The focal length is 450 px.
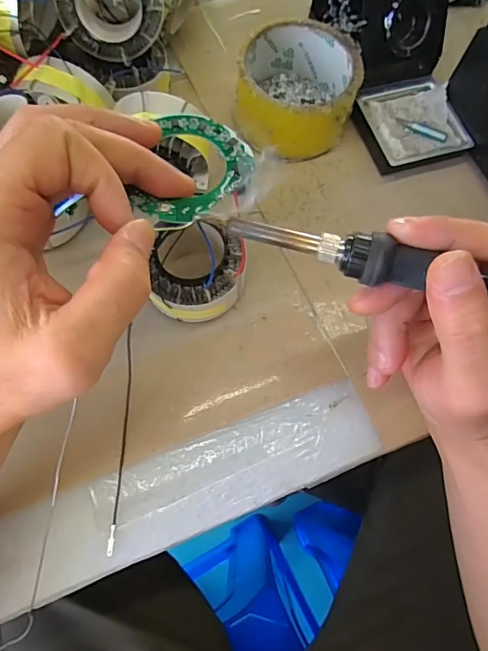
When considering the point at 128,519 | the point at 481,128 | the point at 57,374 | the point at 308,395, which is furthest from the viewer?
the point at 481,128

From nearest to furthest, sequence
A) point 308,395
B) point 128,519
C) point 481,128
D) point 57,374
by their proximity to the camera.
point 57,374 < point 128,519 < point 308,395 < point 481,128

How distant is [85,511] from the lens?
0.258 m

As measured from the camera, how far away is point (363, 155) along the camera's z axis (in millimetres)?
346

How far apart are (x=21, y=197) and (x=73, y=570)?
0.200m

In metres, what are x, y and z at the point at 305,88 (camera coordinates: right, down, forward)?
(0.048, -0.183, 0.353)

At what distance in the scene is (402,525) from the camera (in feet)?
1.417

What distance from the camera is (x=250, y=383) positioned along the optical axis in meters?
0.283

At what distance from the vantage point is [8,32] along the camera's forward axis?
27.2cm

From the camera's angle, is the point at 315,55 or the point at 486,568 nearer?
the point at 486,568

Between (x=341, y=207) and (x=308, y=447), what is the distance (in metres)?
0.169

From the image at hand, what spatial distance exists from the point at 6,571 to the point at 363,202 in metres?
0.320

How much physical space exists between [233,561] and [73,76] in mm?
697

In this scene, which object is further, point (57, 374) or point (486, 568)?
point (486, 568)

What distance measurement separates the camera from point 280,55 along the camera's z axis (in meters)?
0.349

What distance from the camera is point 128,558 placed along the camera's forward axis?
251 mm

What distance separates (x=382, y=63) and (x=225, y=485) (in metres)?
0.321

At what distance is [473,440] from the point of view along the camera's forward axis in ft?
0.766

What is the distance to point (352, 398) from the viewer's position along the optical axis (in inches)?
11.22

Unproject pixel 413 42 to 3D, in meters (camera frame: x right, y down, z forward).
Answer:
(0.122, -0.204, 0.327)

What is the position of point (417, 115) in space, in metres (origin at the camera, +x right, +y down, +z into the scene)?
(0.131, -0.158, 0.342)

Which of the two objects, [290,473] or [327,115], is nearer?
[290,473]

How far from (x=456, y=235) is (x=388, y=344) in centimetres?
6.2
